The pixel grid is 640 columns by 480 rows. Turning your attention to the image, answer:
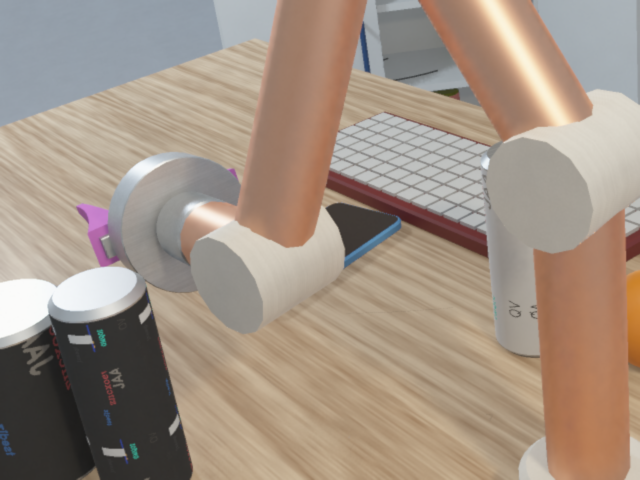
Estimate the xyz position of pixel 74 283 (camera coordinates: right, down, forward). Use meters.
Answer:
(-0.132, 0.023, 0.585)

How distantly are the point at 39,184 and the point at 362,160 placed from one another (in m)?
0.333

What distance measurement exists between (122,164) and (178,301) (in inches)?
11.96

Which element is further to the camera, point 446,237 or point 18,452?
point 446,237

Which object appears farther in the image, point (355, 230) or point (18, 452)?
point (355, 230)

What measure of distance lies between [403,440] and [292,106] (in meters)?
0.237

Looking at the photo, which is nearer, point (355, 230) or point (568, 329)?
point (568, 329)

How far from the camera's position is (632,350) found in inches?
25.23

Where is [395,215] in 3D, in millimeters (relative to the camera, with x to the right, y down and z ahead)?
(62, -20, 890)

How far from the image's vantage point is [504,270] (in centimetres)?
66.7

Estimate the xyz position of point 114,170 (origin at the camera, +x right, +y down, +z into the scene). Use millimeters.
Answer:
(-203, -69, 1078)

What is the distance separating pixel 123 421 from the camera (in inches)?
23.04

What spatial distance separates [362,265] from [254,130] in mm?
332

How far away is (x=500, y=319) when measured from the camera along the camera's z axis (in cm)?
69.1

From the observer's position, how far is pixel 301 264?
0.527 metres

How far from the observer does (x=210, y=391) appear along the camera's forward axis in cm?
71.3

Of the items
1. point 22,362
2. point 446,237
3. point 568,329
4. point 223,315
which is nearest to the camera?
point 568,329

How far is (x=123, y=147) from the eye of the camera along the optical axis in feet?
3.707

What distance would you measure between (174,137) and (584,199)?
74.8cm

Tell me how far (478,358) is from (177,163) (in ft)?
0.759

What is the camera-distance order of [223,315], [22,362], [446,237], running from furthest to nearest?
[446,237]
[22,362]
[223,315]

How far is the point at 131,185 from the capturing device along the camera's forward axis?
2.056 ft

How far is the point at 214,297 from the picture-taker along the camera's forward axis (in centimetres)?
54.1
